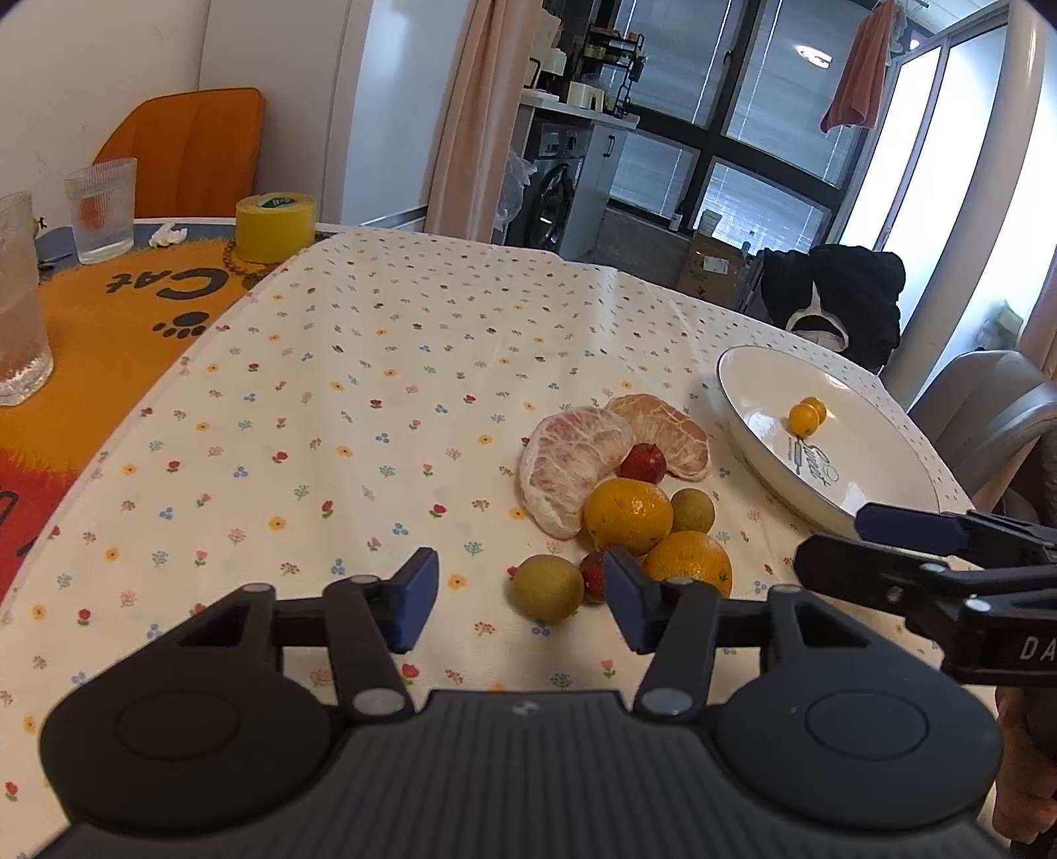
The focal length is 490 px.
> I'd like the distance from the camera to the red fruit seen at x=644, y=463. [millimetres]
The red fruit seen at x=644, y=463 sits about 258 millimetres away.
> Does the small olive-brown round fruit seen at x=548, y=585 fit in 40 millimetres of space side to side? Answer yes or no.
Yes
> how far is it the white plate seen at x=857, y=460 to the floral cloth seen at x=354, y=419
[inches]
That's roughly 14.8 inches.
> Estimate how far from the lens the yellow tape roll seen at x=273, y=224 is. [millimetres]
About 367 millimetres.
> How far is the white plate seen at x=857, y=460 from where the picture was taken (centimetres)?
About 33.7 centimetres.
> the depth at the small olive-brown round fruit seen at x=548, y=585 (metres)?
That's 0.182 metres.
